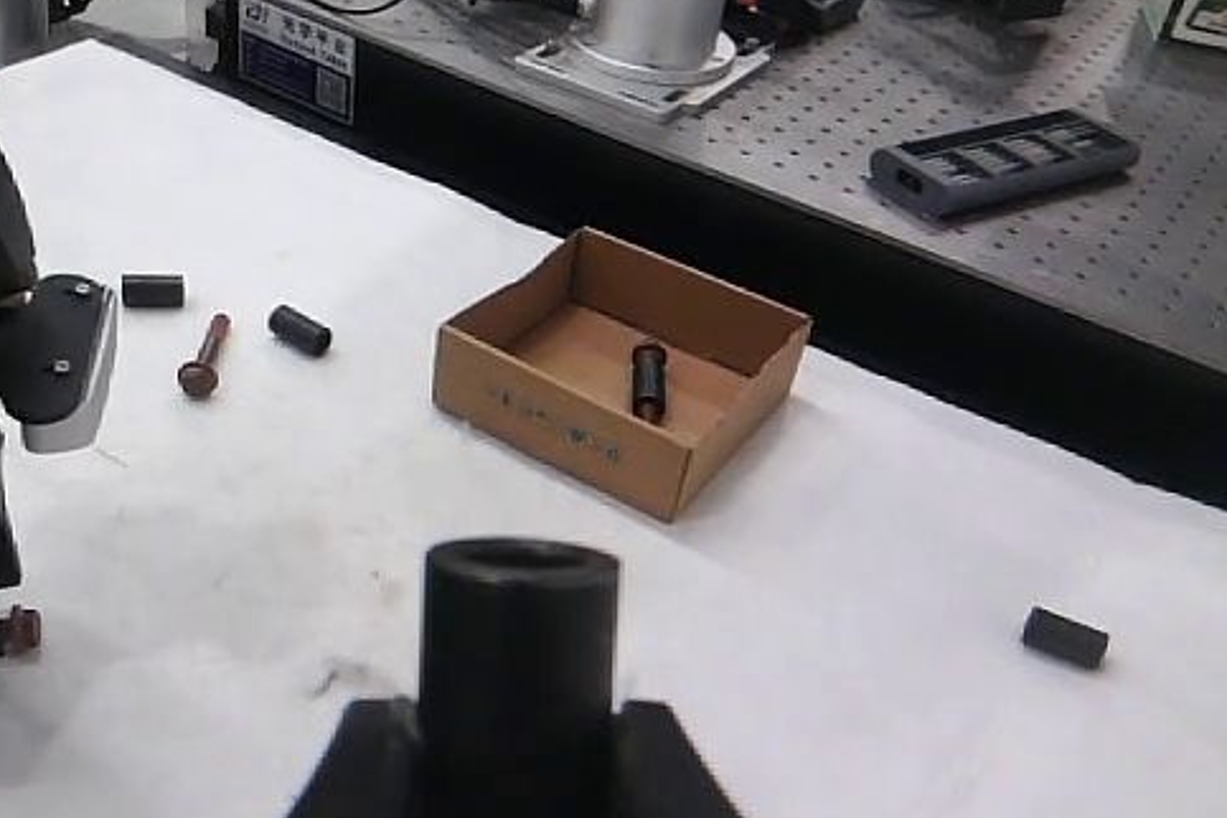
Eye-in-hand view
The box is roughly 16.4 centimeters across.
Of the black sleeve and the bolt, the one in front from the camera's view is the black sleeve.
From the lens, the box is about 61.1 centimeters away.
